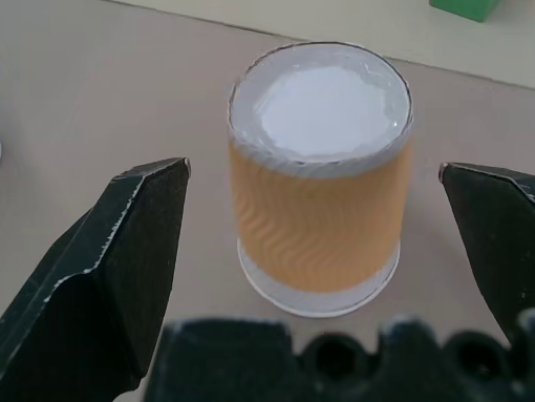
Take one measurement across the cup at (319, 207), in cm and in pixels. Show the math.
True size ≈ 10.7 cm
Endpoints: (319, 42), (319, 317)
Size in the image = 317 - 42 = 275 px
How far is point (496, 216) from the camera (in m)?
0.08
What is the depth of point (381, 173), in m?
0.12
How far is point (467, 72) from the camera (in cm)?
27.0
